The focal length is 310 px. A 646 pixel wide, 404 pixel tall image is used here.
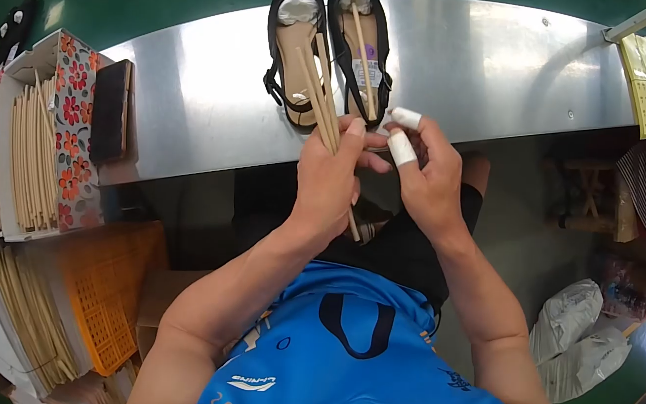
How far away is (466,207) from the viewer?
2.074 ft

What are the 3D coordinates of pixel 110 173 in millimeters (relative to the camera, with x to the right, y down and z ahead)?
(-356, -37, 418)

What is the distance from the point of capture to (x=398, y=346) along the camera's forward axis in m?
0.348

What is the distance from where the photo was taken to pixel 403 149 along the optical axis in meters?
0.318

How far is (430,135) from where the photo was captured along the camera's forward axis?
304 mm

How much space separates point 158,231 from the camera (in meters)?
1.149

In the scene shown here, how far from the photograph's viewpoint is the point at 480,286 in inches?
12.77

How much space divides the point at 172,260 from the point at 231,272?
43.00 inches

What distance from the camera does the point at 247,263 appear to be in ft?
1.026

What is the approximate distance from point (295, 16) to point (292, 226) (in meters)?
0.286

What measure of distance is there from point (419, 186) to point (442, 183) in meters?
0.025

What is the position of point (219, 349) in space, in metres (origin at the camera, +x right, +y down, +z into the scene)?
(-0.130, 0.191, 0.341)

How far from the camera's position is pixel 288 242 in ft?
1.000

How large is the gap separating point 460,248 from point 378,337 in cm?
14.9

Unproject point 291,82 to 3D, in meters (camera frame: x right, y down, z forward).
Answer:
(-0.041, -0.154, 0.372)

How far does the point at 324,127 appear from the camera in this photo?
1.066ft
